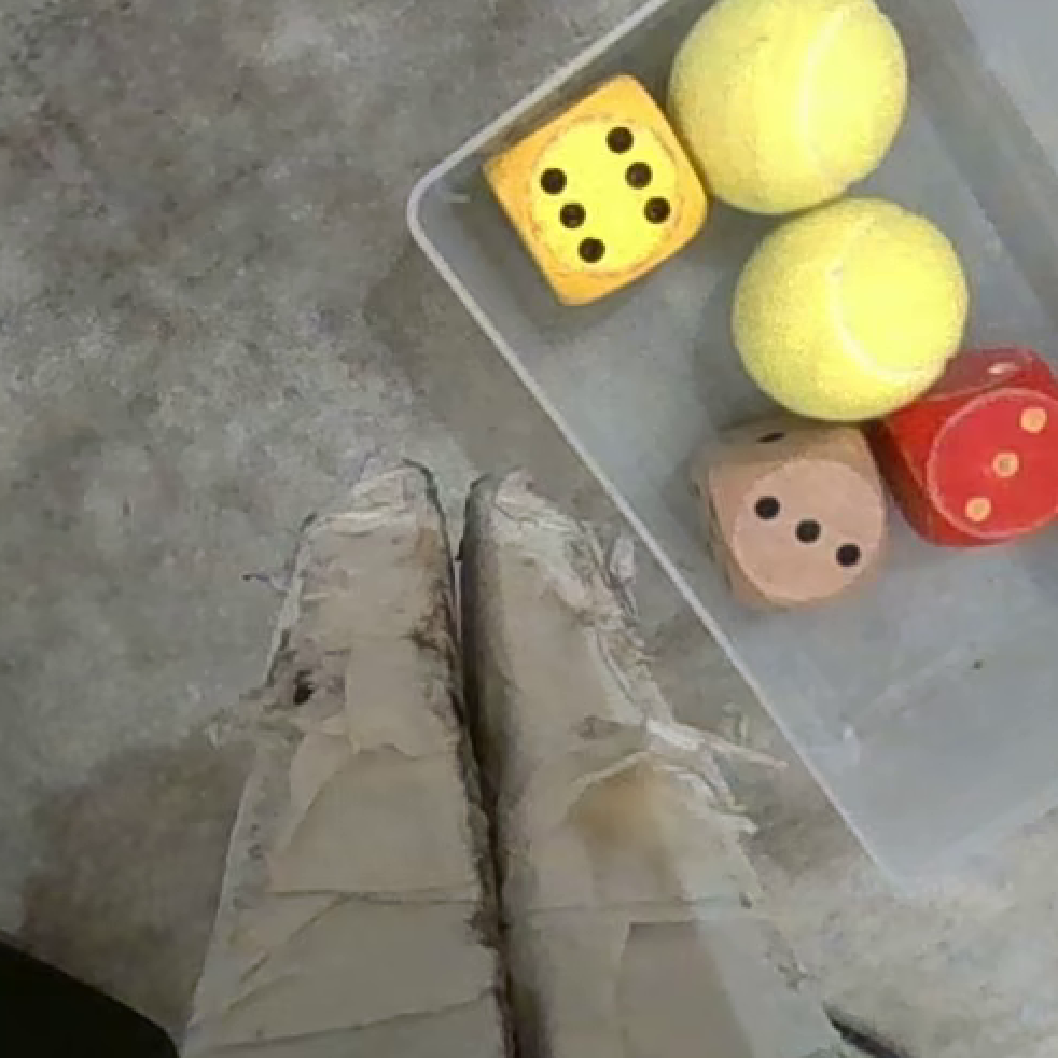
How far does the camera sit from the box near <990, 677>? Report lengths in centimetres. 47.2 cm
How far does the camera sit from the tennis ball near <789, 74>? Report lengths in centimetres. 35.8 cm
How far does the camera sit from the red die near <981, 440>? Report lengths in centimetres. 40.0 cm
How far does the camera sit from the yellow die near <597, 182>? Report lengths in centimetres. 38.0 cm
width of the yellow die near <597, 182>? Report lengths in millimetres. 48 mm
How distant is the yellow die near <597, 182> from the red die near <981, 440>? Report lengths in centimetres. 13.5 cm
